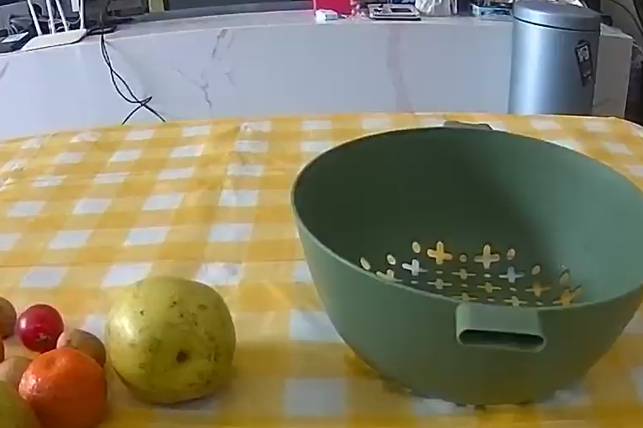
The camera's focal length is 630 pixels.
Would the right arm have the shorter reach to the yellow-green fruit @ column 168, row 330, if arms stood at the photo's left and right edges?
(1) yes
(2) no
2
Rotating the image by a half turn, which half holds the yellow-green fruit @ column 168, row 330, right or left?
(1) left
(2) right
2
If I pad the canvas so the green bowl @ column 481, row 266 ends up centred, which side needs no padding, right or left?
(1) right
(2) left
2
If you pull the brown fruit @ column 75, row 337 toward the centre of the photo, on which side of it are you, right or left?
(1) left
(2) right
2
